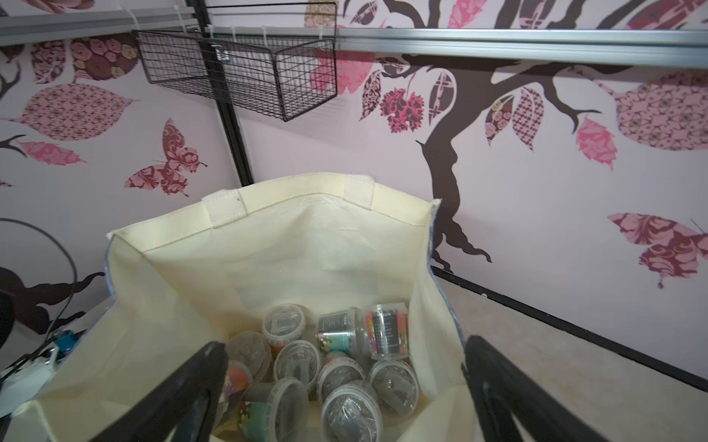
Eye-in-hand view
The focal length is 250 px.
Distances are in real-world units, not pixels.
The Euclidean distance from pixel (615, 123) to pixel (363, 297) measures 427 millimeters.
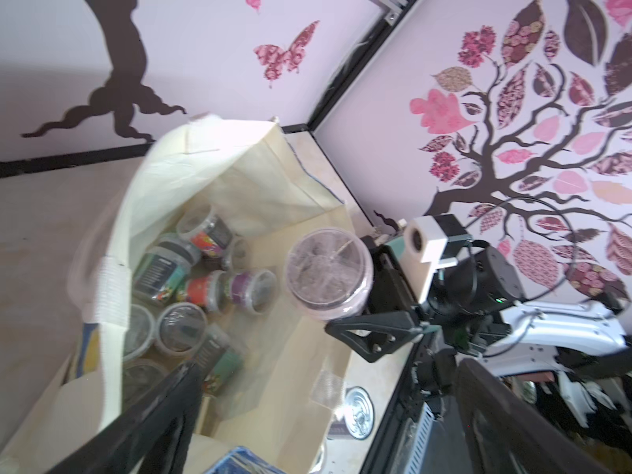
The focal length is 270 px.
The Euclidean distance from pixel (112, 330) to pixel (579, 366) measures 607 millimeters.
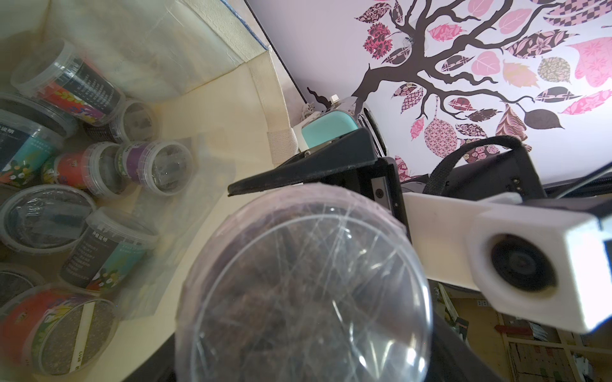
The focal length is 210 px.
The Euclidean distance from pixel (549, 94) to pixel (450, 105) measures 207 millimeters.
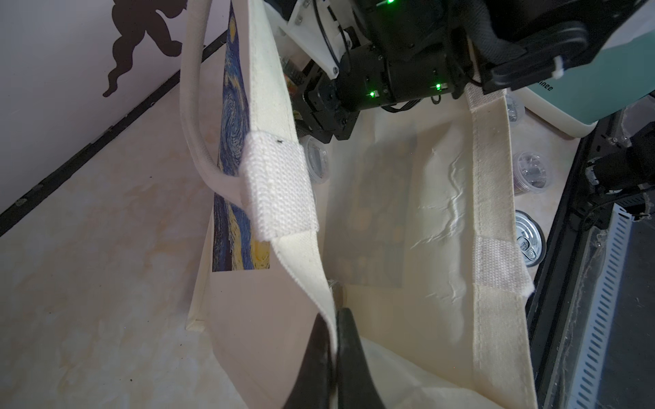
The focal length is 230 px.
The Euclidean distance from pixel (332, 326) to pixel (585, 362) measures 512 millimeters.
